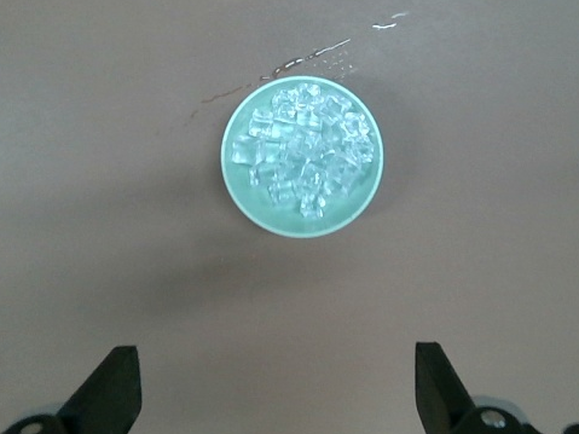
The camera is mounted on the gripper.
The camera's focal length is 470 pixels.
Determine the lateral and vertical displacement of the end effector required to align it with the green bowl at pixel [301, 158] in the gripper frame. 0.7 cm right, then 5.1 cm up.
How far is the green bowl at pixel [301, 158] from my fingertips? 26.0 cm.
